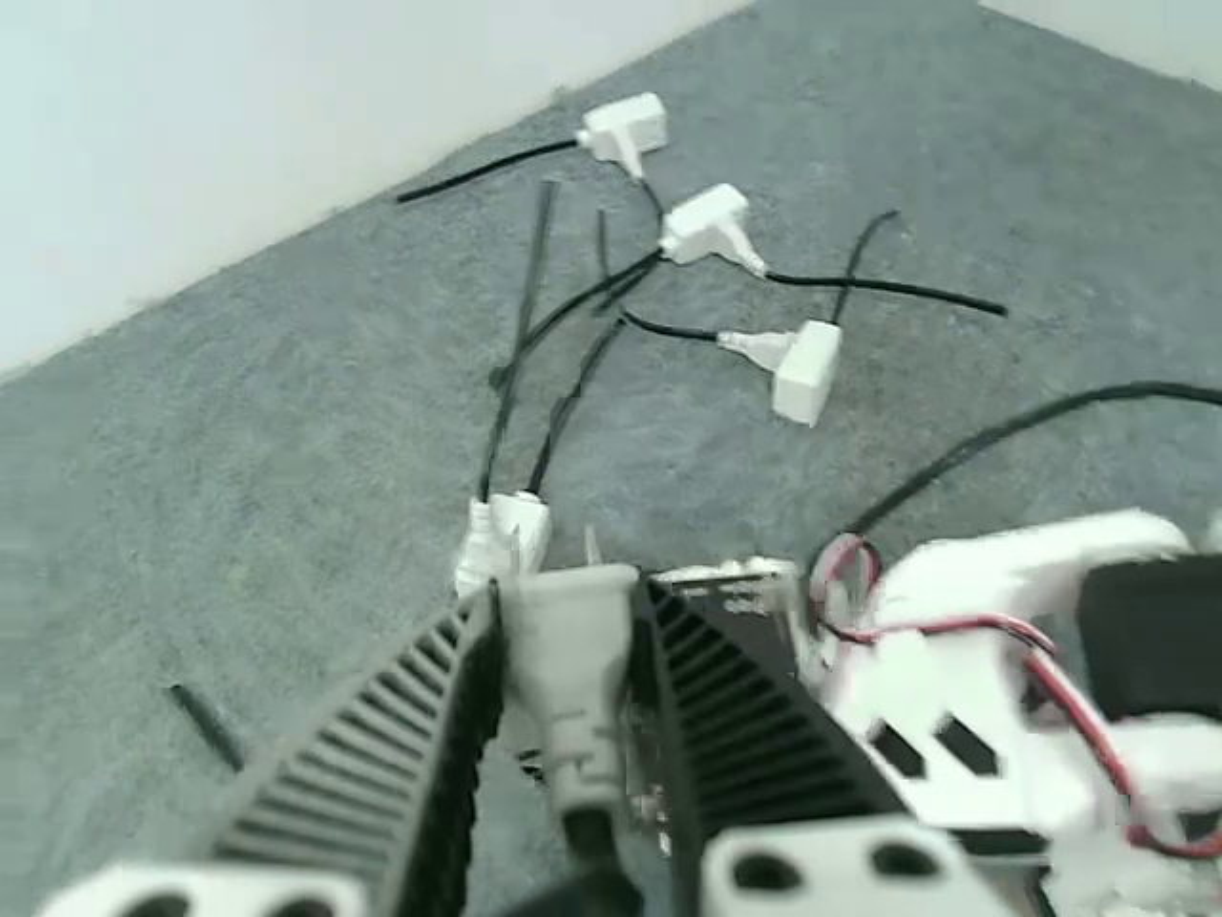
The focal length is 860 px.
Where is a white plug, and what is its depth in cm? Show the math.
Position in the image: (625, 128)
Edges: (595, 109), (661, 146)
Span in the image = sqrt((661 - 595)^2 + (146 - 109)^2) = 76 px
Actual span ≈ 5.0 cm
Depth = focal length * actual span / span in the image = 860 * 5.0 / 76 = 56.6 cm
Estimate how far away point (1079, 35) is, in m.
0.633
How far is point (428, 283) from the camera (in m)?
0.515
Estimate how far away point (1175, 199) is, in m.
0.522
